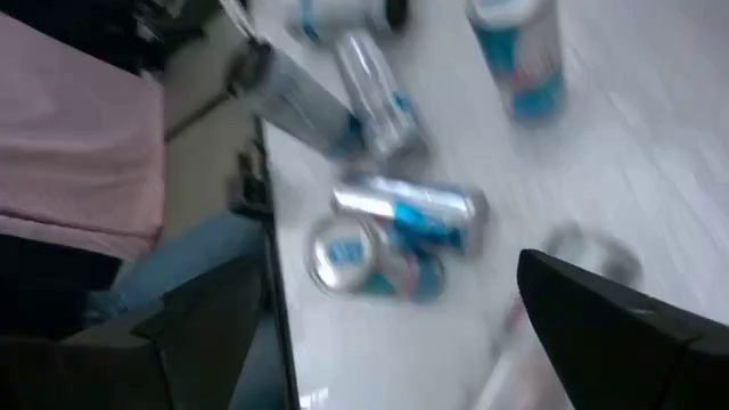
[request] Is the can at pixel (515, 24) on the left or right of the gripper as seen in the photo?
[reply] right
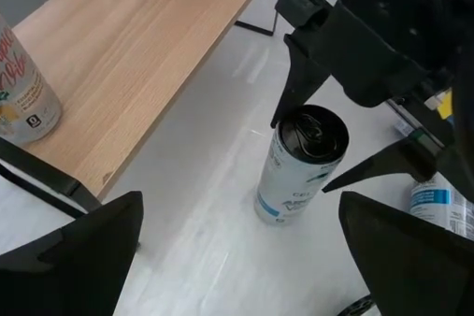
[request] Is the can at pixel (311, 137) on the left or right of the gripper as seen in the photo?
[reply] right
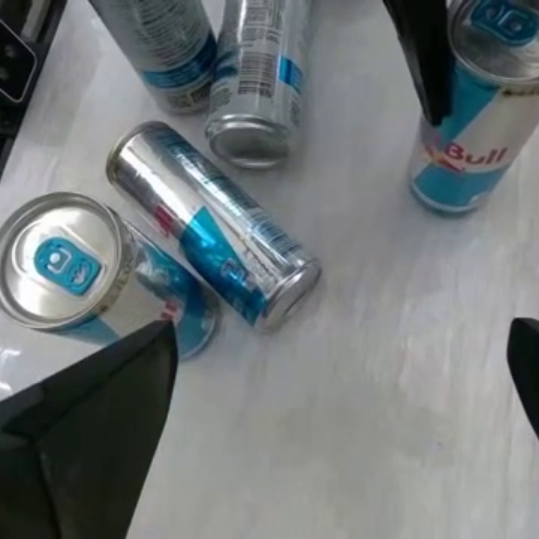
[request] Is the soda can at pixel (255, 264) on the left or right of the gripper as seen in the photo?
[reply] left
